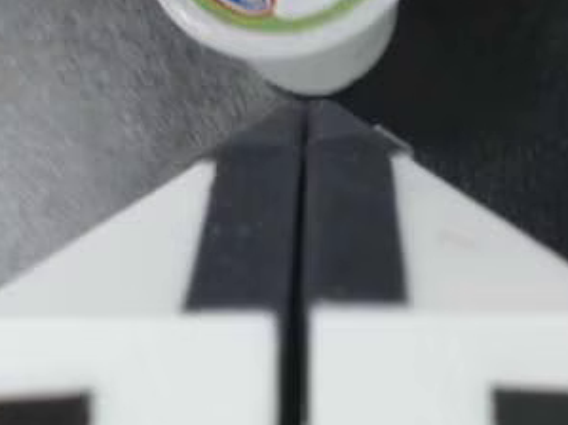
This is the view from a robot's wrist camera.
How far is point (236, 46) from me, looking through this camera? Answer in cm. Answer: 19.6 centimeters.
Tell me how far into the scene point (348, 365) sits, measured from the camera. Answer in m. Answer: 0.069 meters.
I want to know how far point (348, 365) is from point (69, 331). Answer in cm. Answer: 1.7 centimeters.
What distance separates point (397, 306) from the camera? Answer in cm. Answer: 7.3 centimeters.
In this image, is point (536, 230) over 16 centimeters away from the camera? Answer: Yep.
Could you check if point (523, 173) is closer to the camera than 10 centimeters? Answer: Nope.
